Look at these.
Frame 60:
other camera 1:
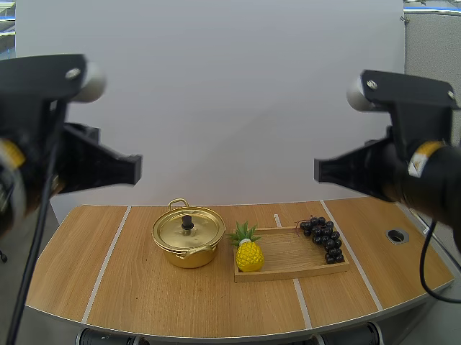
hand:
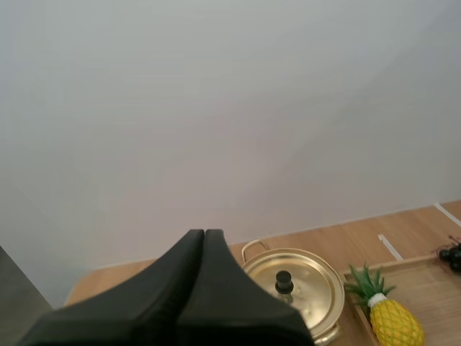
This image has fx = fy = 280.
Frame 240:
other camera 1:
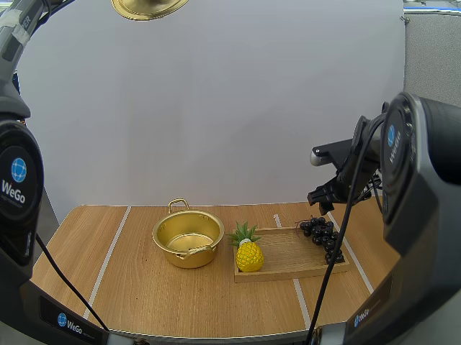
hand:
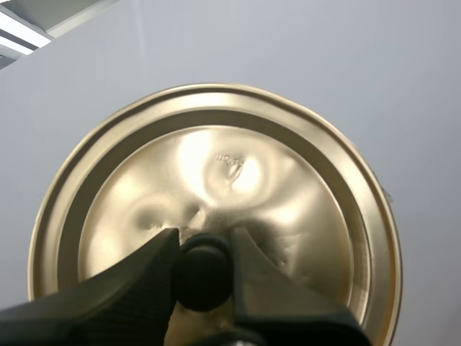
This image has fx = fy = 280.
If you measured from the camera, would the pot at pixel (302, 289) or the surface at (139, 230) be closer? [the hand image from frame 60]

pot at pixel (302, 289)

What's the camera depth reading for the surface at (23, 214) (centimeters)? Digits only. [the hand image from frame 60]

55.5

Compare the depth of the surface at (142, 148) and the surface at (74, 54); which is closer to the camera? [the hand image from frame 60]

surface at (74, 54)

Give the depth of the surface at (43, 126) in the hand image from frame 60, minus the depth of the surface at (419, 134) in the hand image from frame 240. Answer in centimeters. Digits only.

17.9

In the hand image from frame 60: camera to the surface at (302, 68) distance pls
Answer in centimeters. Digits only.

47.0

